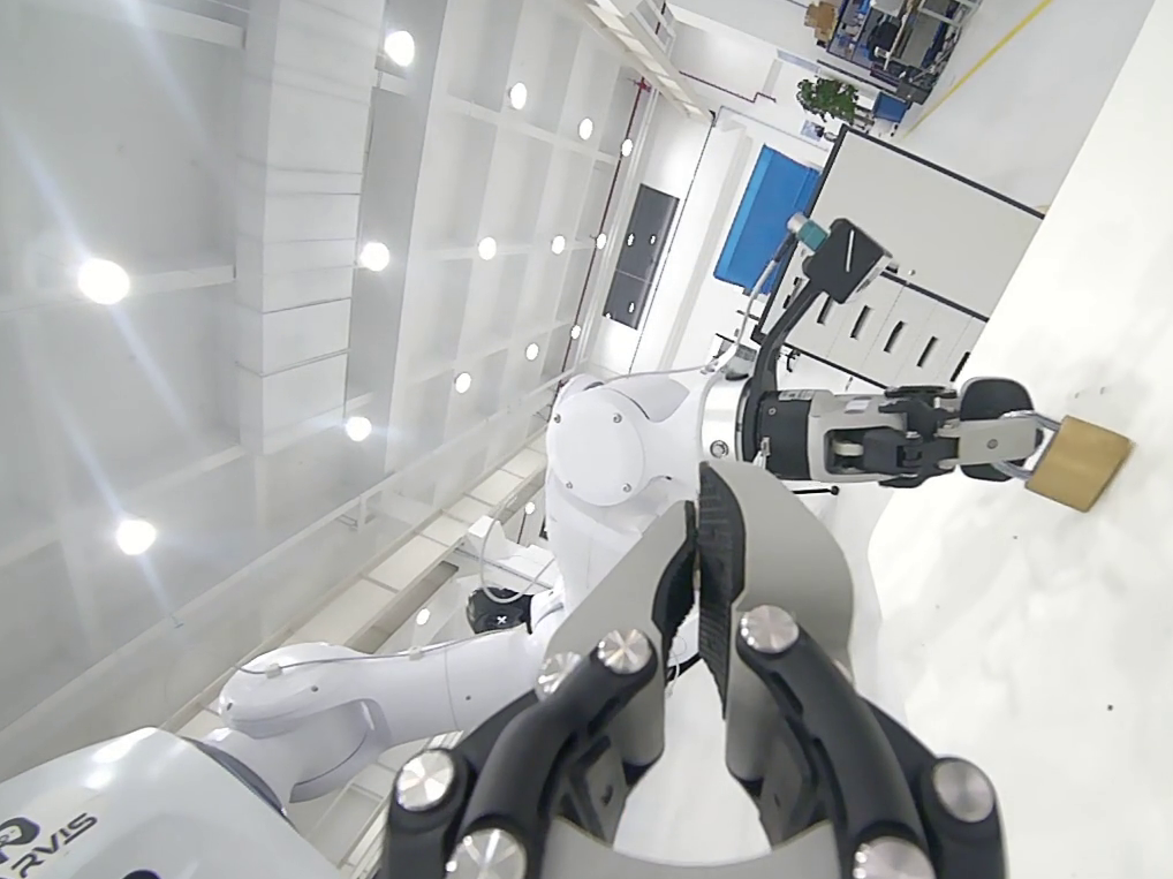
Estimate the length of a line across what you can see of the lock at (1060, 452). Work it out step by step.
Physical size ~ 4.4 cm
Edge pixels: (1044, 497), (1074, 418)
Size in the image = sqrt((1074 - 1044)**2 + (497 - 418)**2) = 85 px
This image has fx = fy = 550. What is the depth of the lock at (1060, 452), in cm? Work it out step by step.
Distance = focal length * physical size / size in the image = 550 * 4.4 / 85 = 28.5 cm
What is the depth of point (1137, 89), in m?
0.370
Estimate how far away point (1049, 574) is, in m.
0.295
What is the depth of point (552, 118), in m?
4.993
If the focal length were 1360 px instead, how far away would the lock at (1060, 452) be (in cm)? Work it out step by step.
Distance = focal length * physical size / size in the image = 1360 * 4.4 / 85 = 70.4 cm
